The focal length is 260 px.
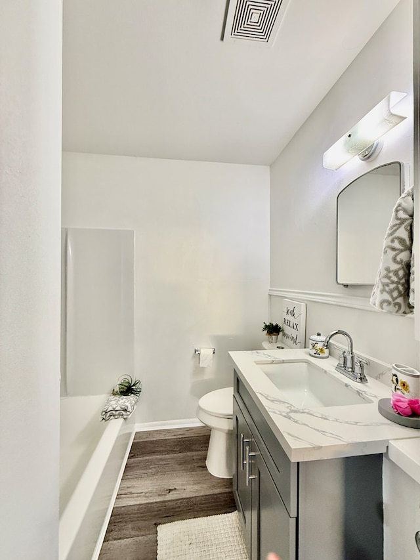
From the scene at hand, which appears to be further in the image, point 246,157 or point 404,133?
point 246,157

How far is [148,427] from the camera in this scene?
7.53ft

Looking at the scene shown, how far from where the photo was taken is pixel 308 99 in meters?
1.56

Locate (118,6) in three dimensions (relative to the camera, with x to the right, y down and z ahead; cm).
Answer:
(-37, -110, 104)

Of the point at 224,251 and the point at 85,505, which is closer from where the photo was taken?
the point at 85,505

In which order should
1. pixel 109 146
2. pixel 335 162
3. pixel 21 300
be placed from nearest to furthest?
pixel 21 300 < pixel 335 162 < pixel 109 146

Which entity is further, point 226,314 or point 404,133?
point 226,314

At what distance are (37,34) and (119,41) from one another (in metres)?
0.87

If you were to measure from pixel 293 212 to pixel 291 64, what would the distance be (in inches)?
35.8

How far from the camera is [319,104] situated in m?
1.59

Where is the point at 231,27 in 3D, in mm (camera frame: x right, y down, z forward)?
(94, -1081, 1113)

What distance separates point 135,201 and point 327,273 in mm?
1675

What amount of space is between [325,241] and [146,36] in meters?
1.38

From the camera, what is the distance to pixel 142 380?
2.28 metres

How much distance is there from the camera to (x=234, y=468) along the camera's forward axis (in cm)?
150

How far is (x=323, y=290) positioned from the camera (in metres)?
1.59

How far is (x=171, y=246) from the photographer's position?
2.33 meters

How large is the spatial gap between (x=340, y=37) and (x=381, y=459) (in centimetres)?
168

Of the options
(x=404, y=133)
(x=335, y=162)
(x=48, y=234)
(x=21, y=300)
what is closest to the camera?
(x=21, y=300)

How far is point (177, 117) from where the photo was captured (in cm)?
175

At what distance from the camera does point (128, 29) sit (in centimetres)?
113

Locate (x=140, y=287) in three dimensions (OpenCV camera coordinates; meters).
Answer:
(-0.61, 0.07, 2.29)

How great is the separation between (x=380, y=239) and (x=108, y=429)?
190 centimetres
